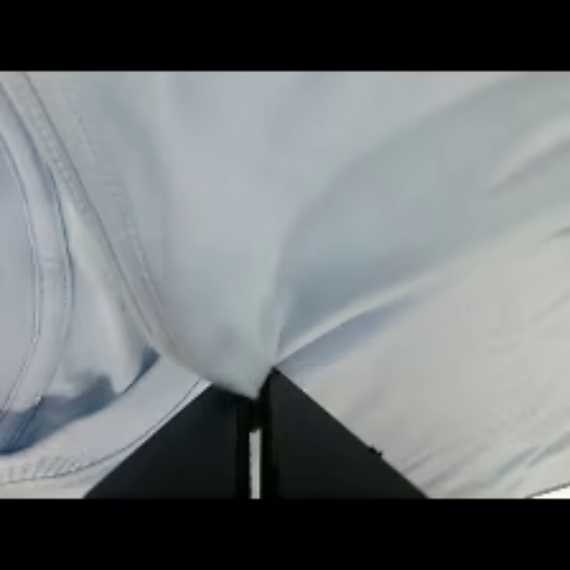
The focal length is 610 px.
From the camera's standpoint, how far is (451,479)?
0.395m
